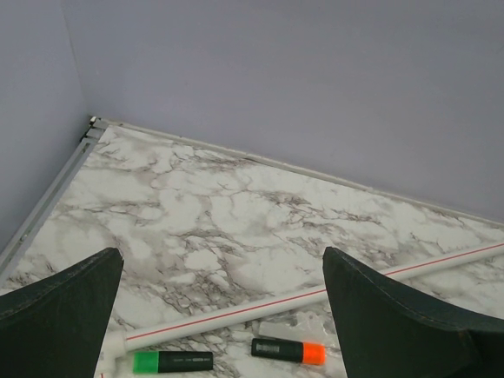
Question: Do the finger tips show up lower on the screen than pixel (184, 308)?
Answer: no

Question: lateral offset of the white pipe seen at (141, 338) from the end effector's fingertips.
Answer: left: 4.7in

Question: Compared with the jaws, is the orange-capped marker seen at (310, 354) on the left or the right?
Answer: right

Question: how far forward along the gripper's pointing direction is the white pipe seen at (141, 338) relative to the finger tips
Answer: approximately 3.1in

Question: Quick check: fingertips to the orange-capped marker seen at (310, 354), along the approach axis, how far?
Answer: approximately 2.9in

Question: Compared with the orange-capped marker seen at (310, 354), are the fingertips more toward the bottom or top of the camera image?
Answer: top

